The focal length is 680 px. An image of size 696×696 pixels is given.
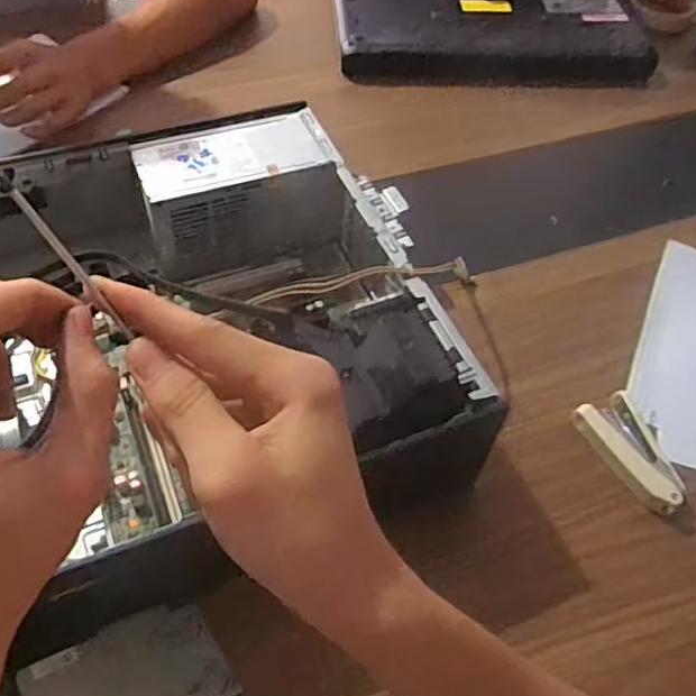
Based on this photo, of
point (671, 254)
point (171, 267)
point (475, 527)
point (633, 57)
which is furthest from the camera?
point (633, 57)

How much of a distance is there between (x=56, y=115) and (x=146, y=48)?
14.2cm

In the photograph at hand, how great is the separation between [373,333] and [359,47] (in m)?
0.466

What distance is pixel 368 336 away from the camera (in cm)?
45.8

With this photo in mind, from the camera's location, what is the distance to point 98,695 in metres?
0.368

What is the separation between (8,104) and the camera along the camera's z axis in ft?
2.119

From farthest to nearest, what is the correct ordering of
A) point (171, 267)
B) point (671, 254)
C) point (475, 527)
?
point (671, 254) → point (171, 267) → point (475, 527)

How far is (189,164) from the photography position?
53.2 centimetres

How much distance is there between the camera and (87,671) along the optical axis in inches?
14.65

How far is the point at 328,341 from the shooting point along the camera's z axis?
0.466 m

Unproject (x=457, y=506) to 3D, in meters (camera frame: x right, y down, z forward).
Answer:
(0.080, 0.117, 0.506)

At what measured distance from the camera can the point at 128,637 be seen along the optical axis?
1.286ft

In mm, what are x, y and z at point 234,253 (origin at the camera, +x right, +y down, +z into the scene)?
(-95, -79, 564)

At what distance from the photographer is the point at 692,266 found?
64.9 cm

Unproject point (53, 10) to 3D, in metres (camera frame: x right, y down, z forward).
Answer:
(-0.377, -0.431, 0.863)

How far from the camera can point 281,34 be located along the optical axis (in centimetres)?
86.8

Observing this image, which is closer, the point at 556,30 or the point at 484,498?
the point at 484,498

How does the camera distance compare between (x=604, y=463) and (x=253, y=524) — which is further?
(x=604, y=463)

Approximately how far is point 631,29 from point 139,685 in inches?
34.81

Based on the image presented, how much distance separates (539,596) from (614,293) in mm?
304

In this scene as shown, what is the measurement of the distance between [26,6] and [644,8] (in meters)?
0.823

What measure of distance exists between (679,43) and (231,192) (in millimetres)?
739

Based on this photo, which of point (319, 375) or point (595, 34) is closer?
point (319, 375)
